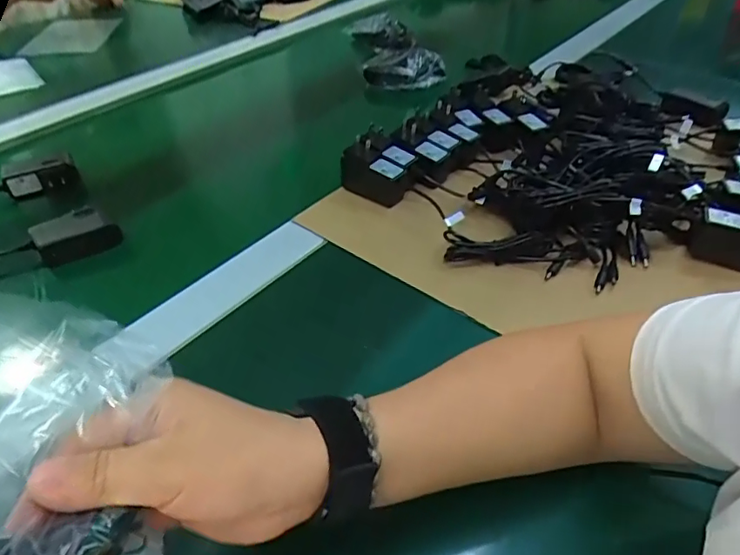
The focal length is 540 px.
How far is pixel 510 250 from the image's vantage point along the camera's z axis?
482mm

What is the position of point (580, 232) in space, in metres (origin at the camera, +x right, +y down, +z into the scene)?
(0.195, -0.042, 0.499)

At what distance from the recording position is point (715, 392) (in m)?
0.232

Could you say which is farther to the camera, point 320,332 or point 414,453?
point 320,332

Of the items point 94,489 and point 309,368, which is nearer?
point 94,489

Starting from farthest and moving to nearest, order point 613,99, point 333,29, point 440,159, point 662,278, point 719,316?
1. point 333,29
2. point 613,99
3. point 440,159
4. point 662,278
5. point 719,316

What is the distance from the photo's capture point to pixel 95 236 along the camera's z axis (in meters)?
0.522

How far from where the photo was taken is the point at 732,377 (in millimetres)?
225

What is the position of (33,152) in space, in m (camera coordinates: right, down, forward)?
(-0.735, -0.273, 1.171)

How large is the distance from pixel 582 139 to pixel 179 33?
2.974 feet

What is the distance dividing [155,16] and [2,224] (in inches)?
27.96

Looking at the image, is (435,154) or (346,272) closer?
(346,272)

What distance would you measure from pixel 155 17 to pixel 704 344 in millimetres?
1206

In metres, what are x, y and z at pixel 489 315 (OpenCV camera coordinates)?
(0.109, 0.035, 0.490)

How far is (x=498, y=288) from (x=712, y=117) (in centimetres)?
42.3

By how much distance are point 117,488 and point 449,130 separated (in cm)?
51.3

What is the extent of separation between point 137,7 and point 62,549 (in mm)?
1204

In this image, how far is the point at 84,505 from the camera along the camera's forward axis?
0.199 meters

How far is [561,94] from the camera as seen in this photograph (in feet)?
2.287

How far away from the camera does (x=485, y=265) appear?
1.593ft

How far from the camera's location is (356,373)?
51.0 cm

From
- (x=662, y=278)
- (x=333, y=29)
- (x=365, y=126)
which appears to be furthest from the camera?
(x=333, y=29)

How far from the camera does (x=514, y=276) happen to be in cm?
48.3
